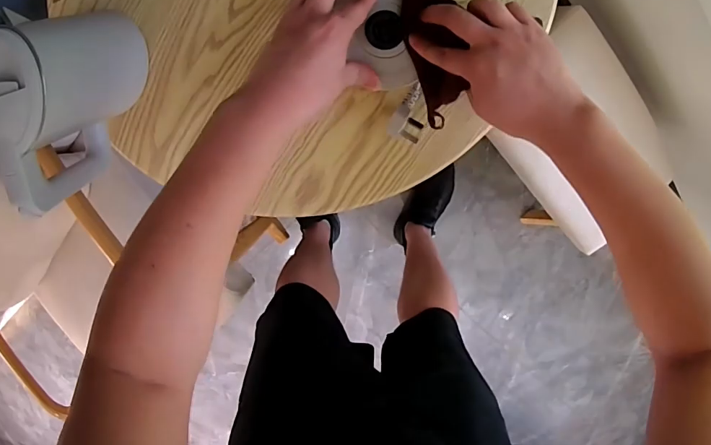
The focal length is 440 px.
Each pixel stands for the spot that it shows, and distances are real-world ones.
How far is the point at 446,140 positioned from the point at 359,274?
951 mm

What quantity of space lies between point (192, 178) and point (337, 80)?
14.4cm

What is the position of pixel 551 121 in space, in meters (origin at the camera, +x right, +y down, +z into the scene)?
(0.154, -0.078, 0.317)

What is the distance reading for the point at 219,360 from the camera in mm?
1548

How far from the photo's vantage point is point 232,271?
90.4 centimetres

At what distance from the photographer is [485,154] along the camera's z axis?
1202 millimetres

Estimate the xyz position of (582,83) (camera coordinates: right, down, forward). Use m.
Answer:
(0.436, -0.263, 0.744)

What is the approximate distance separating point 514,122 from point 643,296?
18.0 centimetres

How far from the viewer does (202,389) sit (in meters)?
1.669

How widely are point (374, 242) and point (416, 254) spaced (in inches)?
9.54

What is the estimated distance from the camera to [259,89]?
12.72 inches

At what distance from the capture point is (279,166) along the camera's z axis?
0.472m

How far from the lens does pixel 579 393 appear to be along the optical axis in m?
1.651

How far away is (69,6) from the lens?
384 mm

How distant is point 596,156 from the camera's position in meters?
0.305

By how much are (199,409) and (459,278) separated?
1258mm

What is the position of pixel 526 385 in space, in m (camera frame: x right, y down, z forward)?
(0.663, 0.667, 1.596)
